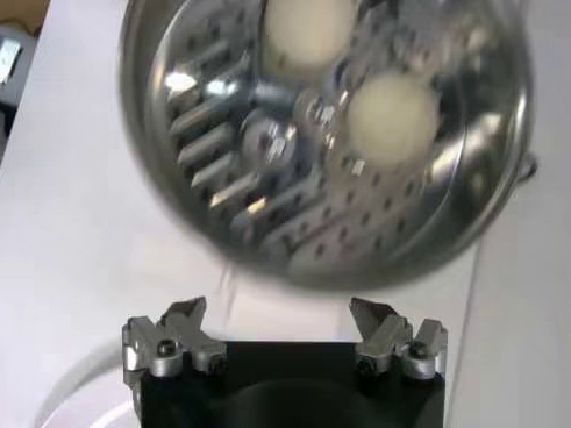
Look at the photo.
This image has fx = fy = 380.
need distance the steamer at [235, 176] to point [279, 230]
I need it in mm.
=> 59 mm
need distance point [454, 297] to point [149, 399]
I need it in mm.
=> 461 mm
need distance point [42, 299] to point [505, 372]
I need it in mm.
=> 582 mm
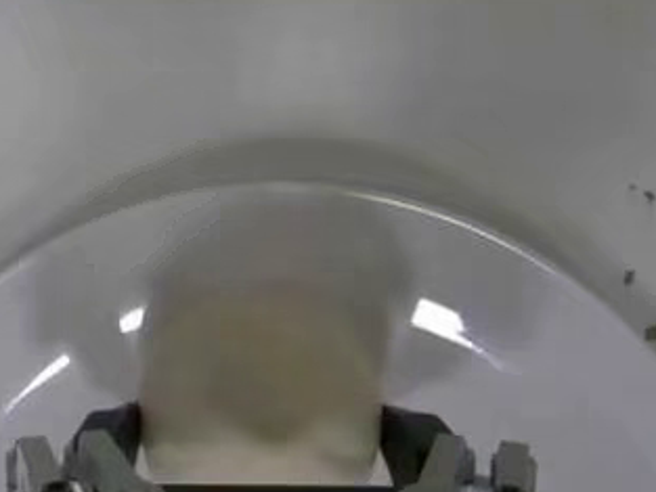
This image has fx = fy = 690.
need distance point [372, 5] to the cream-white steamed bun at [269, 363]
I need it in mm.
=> 135 mm
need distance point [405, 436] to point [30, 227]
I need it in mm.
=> 144 mm
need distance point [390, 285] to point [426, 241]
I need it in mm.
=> 19 mm
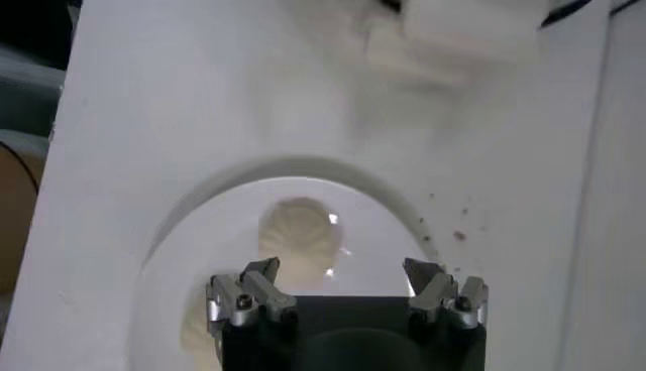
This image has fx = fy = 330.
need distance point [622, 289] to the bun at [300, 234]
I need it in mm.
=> 382 mm
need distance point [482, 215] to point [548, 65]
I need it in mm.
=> 193 mm
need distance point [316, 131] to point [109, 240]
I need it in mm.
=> 233 mm
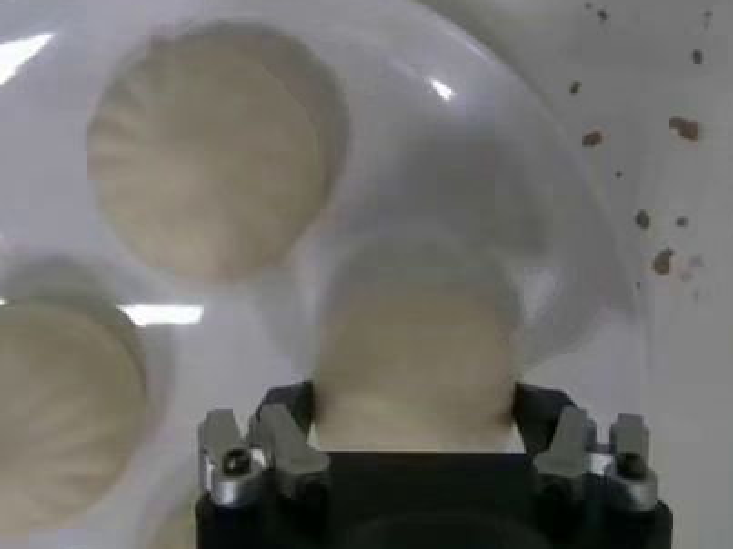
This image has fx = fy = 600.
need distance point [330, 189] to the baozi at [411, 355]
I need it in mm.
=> 70 mm
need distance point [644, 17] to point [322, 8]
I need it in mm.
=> 131 mm
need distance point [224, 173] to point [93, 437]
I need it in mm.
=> 97 mm
